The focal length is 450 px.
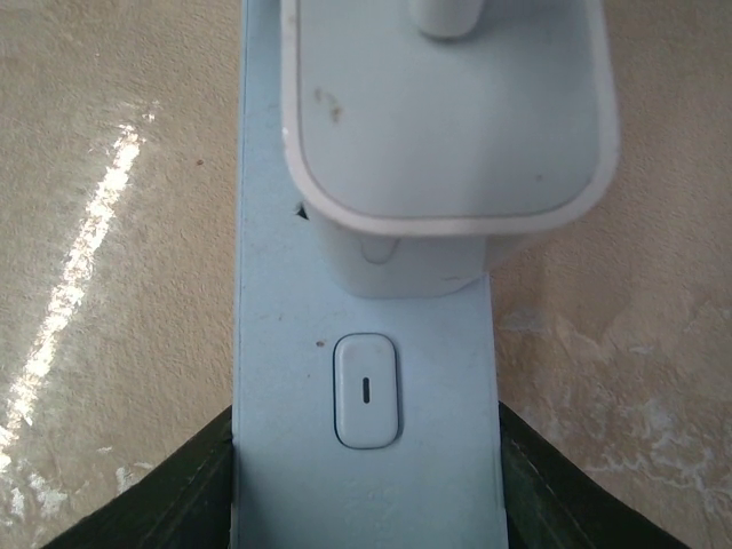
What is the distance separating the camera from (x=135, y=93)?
11.0 cm

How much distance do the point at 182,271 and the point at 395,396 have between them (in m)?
0.060

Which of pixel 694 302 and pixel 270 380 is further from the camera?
pixel 694 302

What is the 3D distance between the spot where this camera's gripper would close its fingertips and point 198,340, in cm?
4.3

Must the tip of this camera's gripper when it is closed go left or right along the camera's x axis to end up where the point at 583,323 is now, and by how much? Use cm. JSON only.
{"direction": "right", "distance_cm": 5.2}

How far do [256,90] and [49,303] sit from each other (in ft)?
0.222

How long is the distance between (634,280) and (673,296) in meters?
0.011

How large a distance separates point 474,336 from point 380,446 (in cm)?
2.4

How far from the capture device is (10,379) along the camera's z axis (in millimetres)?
97

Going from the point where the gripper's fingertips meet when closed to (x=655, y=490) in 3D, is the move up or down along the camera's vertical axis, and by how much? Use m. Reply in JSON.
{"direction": "down", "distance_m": 0.017}

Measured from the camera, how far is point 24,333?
0.323 feet

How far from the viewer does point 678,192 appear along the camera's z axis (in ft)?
0.381

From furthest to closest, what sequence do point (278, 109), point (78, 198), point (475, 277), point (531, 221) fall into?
1. point (78, 198)
2. point (278, 109)
3. point (475, 277)
4. point (531, 221)

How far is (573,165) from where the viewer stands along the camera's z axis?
3.6 centimetres

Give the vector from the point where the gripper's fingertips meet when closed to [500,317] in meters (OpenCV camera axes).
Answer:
(0.031, -0.022, 0.012)

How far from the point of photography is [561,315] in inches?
4.26

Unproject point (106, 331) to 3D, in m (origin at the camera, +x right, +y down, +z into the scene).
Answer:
(-0.058, 0.013, 0.100)

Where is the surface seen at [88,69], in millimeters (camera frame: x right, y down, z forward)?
(-69, -50, 110)

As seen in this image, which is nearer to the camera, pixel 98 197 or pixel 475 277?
pixel 475 277

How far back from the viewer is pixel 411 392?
73 millimetres

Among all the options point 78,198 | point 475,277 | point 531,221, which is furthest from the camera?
point 78,198

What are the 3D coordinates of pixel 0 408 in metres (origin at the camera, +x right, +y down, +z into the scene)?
(-0.079, 0.030, 0.096)

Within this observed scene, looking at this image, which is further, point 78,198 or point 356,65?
point 78,198

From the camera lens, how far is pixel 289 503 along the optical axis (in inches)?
2.78

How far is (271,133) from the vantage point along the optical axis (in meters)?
0.081
